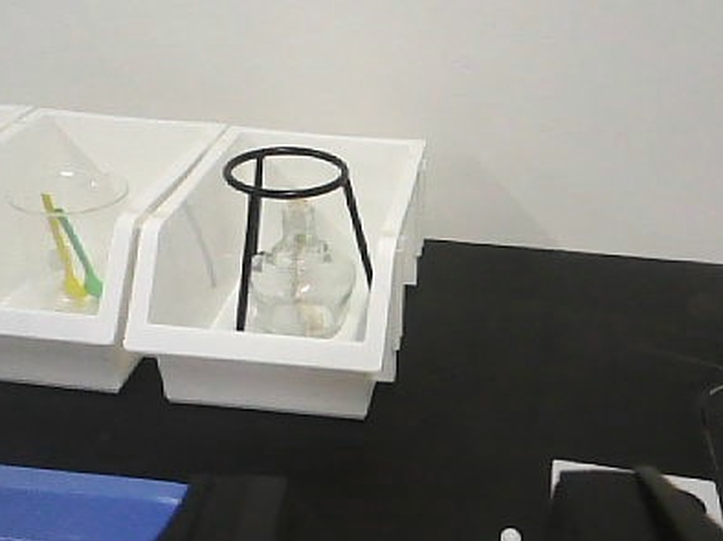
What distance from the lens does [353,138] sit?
0.71 meters

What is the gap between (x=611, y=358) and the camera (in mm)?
634

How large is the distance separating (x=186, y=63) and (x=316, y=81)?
0.11 metres

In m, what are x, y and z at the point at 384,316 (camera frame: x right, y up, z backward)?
(0.014, -0.027, -0.531)

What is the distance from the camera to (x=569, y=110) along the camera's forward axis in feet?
2.39

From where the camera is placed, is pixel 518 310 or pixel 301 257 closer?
pixel 301 257

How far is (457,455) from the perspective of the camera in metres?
0.54

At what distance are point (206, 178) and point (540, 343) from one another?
10.38 inches

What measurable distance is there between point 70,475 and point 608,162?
1.580 feet

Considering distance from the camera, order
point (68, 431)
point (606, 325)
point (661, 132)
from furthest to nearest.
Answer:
point (661, 132), point (606, 325), point (68, 431)

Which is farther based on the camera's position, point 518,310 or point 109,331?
point 518,310

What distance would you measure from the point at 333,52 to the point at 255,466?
0.36m

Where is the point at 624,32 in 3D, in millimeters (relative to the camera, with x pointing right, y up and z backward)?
(202, 182, -692)

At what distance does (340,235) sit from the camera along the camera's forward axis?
0.63m

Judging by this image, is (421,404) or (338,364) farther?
(421,404)

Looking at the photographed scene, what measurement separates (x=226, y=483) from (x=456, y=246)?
691 millimetres

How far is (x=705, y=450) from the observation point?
546mm

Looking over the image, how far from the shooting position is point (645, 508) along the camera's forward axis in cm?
10.2

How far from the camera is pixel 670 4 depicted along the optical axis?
67.7 cm

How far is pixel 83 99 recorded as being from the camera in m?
0.81

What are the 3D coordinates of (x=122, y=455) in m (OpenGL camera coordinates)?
(-0.140, -0.109, -0.543)

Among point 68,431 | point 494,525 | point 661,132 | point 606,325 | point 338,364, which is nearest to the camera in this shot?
point 494,525

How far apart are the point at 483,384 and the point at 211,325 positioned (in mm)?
196
